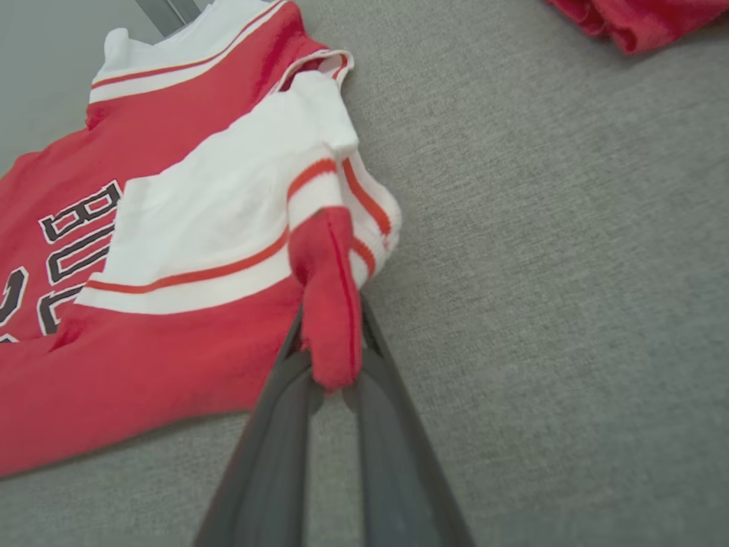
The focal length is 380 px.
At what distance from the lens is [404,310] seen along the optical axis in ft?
0.442

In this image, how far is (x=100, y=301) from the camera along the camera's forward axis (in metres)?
0.149

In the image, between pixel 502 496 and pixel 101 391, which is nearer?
pixel 502 496

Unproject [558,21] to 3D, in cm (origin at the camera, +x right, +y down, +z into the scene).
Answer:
(8.4, -10.9, 16.8)

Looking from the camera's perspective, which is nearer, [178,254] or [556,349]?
[556,349]

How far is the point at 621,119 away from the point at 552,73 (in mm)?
34

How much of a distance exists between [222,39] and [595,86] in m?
0.205

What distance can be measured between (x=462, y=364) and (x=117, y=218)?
0.165m

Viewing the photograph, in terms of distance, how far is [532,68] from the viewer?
0.161m

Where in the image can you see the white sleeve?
(214,205)

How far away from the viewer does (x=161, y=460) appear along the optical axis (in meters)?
0.136

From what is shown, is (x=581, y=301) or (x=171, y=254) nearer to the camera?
(x=581, y=301)

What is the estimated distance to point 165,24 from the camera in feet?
1.816

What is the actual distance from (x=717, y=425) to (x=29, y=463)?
0.807 ft

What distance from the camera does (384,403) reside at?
0.226 ft

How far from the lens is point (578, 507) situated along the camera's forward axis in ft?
0.345

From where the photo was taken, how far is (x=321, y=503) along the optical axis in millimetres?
120

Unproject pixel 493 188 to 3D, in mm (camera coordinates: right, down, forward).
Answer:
(47, -32, 144)
